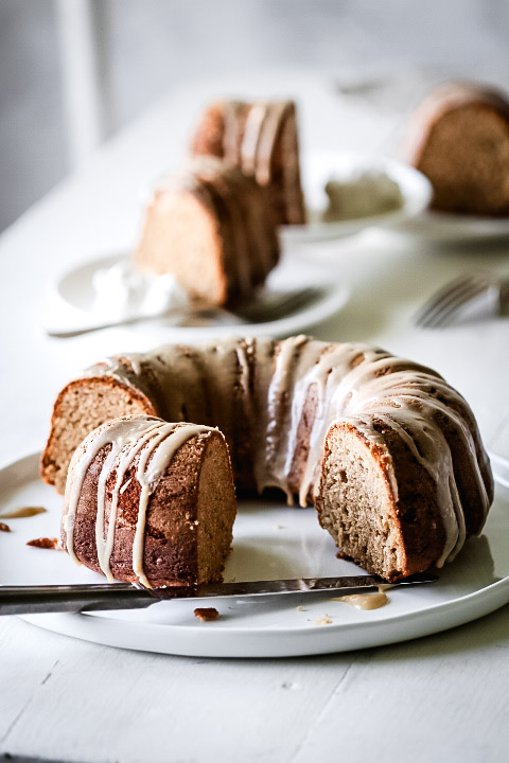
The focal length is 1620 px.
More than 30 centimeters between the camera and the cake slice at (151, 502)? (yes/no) Yes
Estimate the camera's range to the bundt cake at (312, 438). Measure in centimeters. Roughly 81.7 centimeters
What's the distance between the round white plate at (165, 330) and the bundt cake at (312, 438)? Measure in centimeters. Roughly 22.8 centimeters
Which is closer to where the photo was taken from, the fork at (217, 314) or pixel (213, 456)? Pixel (213, 456)
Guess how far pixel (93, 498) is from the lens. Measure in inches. Roughly 28.9 inches
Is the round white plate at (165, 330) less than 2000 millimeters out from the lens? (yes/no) Yes
